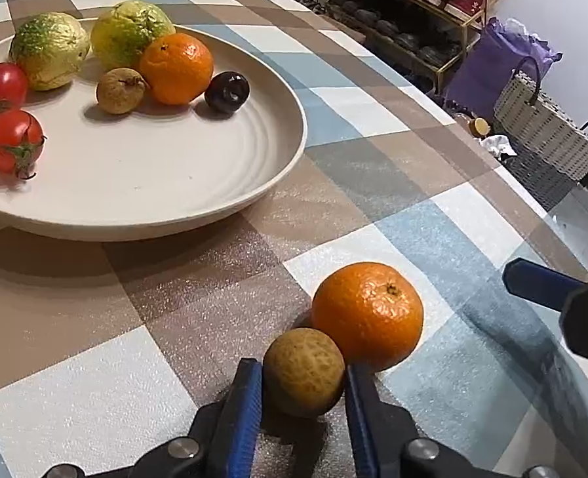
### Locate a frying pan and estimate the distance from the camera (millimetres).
This image doesn't seem to have a frying pan in it.

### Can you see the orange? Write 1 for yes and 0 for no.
1

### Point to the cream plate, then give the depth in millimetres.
(117, 197), 162 mm

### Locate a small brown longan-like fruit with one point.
(303, 371)

